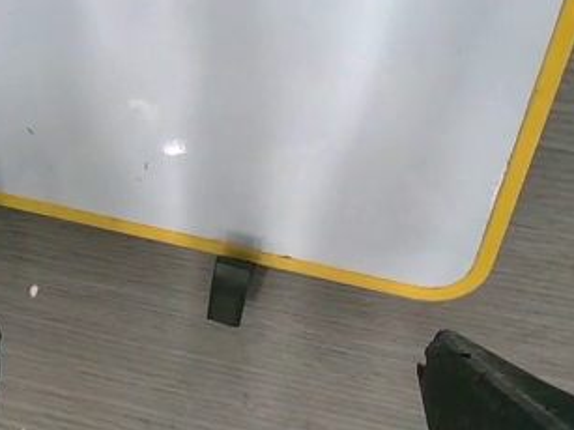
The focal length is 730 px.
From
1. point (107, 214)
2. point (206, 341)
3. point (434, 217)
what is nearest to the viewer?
point (434, 217)

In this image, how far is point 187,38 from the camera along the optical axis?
0.227 metres

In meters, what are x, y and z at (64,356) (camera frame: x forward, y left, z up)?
(0.303, 0.095, -0.060)

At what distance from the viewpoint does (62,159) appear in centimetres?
26.3

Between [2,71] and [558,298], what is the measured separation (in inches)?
8.48

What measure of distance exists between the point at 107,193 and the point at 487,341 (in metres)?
0.153

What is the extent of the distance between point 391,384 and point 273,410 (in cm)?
4.8

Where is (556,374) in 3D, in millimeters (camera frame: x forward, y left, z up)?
(278, -99, -60)

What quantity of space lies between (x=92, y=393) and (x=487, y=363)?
221 millimetres

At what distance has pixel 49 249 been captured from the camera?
0.304 meters

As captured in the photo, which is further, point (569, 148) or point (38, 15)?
point (569, 148)

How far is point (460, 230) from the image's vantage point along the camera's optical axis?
0.247 metres

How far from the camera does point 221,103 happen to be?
0.238 meters

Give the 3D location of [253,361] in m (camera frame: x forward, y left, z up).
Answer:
(0.293, 0.014, -0.059)

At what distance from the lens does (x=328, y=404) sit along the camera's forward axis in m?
0.289

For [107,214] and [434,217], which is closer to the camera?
[434,217]

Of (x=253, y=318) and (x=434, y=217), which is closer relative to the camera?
(x=434, y=217)

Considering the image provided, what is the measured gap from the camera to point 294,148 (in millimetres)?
242

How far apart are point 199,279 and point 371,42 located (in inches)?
4.89

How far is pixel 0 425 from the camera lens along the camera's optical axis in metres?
0.307

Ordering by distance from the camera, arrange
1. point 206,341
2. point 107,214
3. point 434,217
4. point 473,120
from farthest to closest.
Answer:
point 206,341, point 107,214, point 434,217, point 473,120

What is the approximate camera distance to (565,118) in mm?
278
